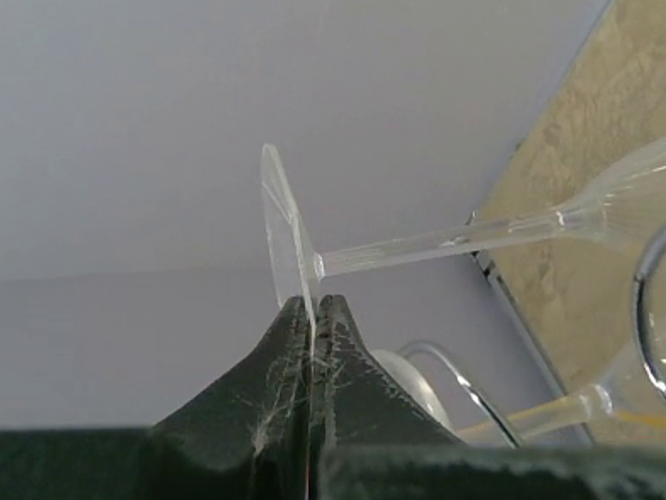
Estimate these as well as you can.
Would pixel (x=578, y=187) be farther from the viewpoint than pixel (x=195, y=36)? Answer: Yes
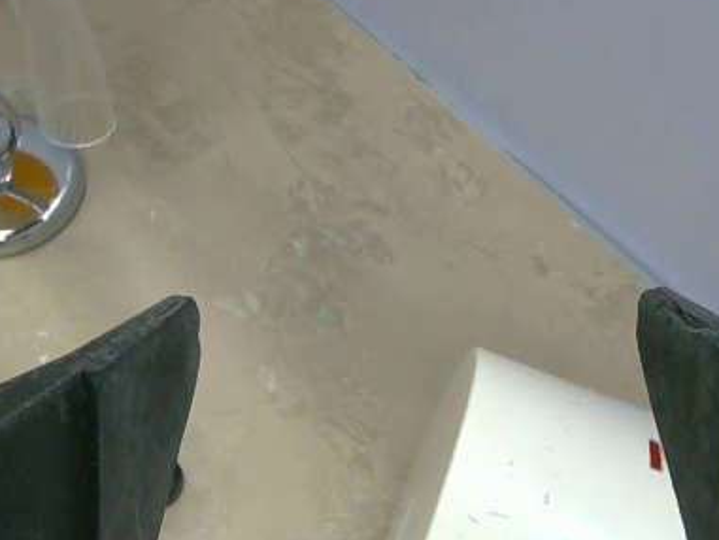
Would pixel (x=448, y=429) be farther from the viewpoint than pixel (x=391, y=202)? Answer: No
